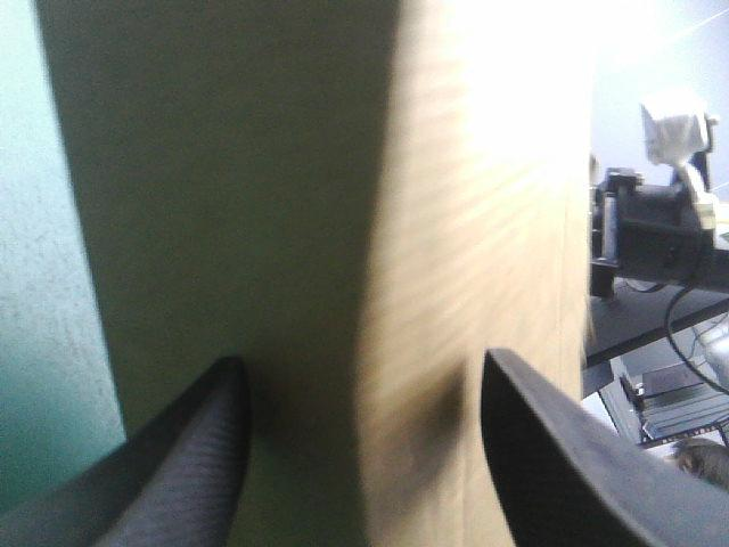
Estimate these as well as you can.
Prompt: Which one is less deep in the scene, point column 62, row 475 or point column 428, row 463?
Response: point column 428, row 463

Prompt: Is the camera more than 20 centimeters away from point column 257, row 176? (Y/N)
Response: N.

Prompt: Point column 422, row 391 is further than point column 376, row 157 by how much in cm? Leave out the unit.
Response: 2.1

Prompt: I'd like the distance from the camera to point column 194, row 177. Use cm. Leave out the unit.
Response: 11.2

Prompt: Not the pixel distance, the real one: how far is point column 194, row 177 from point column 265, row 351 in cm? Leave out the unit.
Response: 3.7

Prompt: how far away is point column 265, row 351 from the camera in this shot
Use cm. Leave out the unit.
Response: 11.3

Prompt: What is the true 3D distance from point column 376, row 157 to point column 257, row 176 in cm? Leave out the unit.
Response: 2.4

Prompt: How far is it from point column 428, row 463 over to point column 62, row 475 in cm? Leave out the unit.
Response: 30.7

